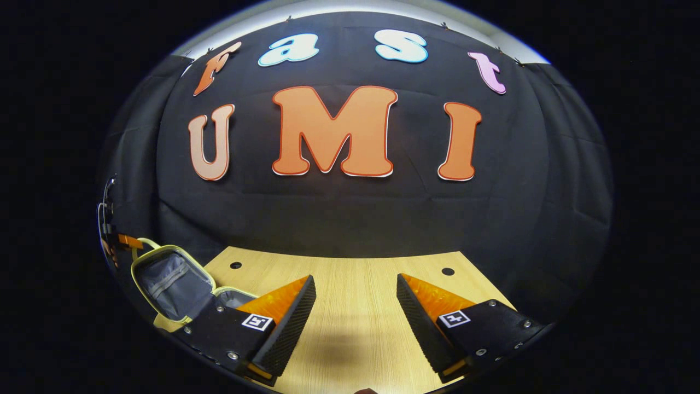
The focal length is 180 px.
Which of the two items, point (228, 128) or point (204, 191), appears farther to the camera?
point (204, 191)

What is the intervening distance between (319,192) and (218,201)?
43.4 cm

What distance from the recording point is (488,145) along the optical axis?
1.489ft

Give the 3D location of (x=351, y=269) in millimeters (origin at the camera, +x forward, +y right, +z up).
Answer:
(613, -3, -279)

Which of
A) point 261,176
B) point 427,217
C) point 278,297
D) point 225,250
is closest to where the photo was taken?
point 278,297

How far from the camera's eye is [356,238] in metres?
0.62

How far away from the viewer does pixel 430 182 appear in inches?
20.45

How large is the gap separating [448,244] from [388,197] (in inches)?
14.32

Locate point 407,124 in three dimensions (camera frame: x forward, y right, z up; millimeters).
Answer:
(445, 155, 253)

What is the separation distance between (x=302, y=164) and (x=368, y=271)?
18.53 inches

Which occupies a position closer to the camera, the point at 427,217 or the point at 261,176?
the point at 261,176

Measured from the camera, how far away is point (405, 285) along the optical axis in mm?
123

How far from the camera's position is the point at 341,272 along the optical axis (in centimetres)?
59.2

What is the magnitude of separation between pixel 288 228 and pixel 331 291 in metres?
0.29

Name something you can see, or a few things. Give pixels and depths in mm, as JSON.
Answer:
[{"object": "bare wooden table", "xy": [356, 262], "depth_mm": 648}]

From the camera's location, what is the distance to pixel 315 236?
617 millimetres

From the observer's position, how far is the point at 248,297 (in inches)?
13.93

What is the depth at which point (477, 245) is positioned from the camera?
63.6cm
